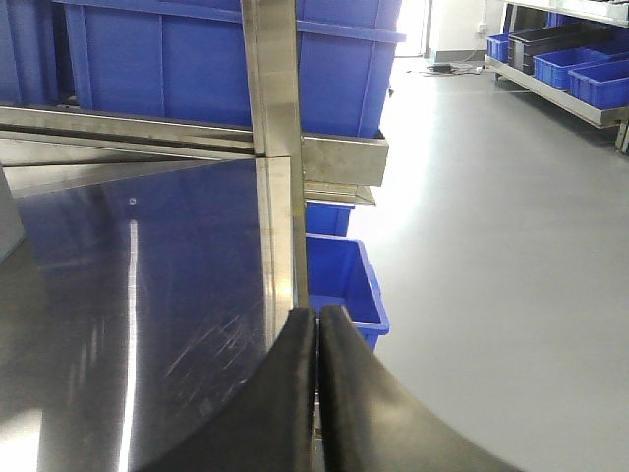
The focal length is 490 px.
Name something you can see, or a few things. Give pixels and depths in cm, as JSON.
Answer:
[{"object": "table", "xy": [197, 275], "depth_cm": 40.3}]

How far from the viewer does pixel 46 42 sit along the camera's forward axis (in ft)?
2.21

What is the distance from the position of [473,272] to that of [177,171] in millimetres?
1400

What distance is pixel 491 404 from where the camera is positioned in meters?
1.25

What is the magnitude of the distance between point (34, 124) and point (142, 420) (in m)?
0.53

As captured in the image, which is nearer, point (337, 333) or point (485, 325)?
point (337, 333)

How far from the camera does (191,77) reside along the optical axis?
68.6 cm

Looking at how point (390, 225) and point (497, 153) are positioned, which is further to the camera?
point (497, 153)

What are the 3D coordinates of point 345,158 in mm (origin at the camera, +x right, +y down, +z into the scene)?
(46, -90, 709)

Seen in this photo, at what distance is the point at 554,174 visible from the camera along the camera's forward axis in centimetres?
252.7

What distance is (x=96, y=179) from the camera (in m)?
0.60

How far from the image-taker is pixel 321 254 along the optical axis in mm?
1290

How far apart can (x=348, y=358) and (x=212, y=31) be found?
645mm

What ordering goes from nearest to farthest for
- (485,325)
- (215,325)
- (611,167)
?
(215,325), (485,325), (611,167)

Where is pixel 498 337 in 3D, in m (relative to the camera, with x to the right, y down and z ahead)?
(0.551, 0.350, 1.465)

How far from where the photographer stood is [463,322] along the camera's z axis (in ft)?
5.03

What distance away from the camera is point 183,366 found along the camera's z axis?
31.2 cm

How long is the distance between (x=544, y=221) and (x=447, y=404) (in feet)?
3.77
